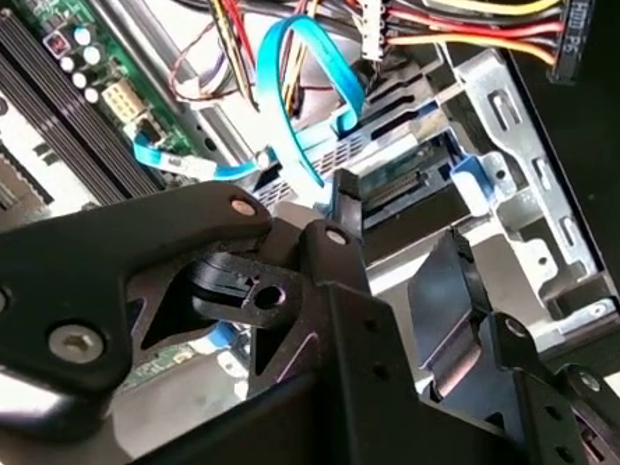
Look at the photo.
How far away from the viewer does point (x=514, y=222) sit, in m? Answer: Close to 0.184m.
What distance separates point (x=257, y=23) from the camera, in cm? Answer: Point (x=257, y=23) sits about 28.9cm away.
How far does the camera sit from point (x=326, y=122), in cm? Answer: Around 24.1cm.
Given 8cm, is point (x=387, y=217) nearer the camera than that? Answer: No.
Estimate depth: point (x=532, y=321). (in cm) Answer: 19.0cm.
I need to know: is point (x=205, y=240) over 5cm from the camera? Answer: Yes.
